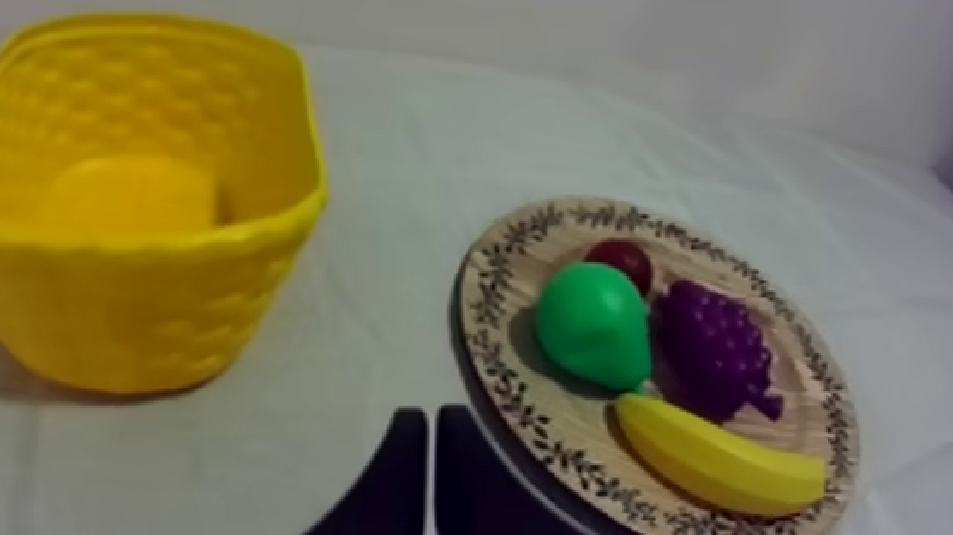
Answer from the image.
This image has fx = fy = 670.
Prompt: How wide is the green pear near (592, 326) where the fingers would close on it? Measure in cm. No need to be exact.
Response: 7 cm

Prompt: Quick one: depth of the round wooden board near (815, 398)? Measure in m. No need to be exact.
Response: 0.43 m

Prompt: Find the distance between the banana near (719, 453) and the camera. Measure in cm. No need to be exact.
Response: 33 cm

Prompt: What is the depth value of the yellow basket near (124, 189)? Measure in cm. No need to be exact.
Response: 42 cm

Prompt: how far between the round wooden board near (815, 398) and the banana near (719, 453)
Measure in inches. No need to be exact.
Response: 7 in

